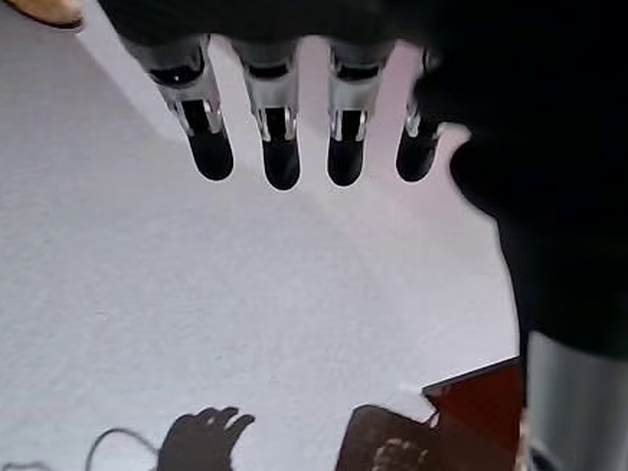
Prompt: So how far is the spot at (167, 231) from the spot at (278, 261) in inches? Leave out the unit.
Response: 6.2

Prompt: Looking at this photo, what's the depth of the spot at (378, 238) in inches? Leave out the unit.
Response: 28.6

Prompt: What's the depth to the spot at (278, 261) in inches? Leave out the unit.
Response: 25.1

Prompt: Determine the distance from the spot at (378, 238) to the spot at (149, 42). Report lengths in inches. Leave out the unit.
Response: 25.7

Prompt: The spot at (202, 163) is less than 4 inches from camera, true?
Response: nope

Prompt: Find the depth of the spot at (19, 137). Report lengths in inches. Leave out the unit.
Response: 25.0

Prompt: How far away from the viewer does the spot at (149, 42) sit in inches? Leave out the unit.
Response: 3.5

